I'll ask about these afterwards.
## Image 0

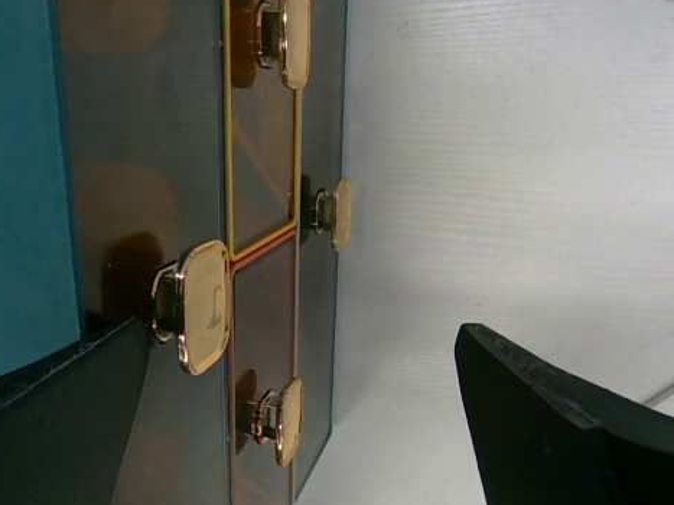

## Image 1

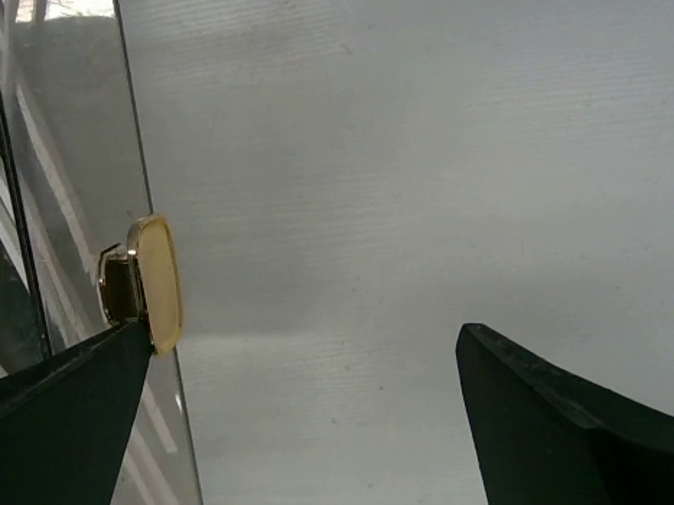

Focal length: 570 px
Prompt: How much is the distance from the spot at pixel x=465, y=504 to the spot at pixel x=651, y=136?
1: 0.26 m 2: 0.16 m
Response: 1

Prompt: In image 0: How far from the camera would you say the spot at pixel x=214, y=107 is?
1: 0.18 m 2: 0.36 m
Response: 1

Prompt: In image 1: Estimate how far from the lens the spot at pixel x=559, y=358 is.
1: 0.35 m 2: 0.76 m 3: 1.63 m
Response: 1

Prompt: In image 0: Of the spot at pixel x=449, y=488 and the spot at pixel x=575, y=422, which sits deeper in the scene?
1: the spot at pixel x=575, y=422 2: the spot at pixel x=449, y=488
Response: 2

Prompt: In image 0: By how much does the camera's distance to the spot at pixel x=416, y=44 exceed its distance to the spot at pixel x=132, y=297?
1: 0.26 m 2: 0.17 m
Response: 2

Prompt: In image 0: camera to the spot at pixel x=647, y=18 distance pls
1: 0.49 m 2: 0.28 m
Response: 2

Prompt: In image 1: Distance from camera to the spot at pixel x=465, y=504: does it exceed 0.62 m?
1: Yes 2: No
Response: 2

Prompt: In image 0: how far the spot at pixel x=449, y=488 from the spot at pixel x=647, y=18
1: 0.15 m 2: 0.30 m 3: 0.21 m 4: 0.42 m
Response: 2

